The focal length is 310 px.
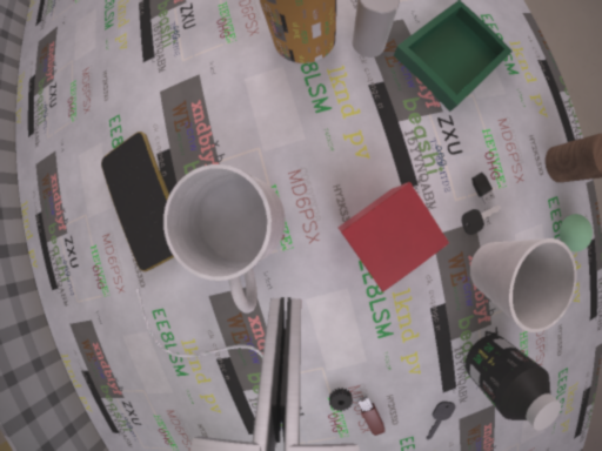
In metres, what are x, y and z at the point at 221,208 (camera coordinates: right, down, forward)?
(-0.079, -0.017, 0.297)

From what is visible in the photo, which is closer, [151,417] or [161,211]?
[161,211]

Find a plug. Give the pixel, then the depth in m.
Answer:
(482, 187), 0.269 m

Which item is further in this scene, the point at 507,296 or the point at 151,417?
the point at 151,417

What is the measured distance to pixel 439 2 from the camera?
27.0cm

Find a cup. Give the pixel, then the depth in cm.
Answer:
[533,283], 23.4 cm

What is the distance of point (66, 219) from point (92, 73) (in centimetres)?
19.9

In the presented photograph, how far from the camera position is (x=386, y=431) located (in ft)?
0.97

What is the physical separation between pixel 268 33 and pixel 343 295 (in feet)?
0.95

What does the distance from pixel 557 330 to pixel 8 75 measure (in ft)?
3.10

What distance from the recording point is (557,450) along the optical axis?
275 mm

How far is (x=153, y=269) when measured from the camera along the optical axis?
12.23 inches

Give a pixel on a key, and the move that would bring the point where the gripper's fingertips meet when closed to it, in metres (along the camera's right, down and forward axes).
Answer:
[476,219], offset (0.183, -0.038, 0.179)

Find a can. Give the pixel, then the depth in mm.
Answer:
(301,27), 216 mm

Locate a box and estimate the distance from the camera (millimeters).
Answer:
[394,235], 220 millimeters

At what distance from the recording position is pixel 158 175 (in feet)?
0.98

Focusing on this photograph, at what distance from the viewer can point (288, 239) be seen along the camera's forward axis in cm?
29.6

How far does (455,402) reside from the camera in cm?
28.8

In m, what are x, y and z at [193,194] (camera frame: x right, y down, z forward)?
(-0.096, -0.028, 0.262)

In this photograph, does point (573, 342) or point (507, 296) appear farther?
point (573, 342)

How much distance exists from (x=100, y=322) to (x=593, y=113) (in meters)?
0.88

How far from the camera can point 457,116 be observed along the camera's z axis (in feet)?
0.91

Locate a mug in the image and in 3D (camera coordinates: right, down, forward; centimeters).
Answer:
[223,227], at (-7.6, 0.2, 29.7)
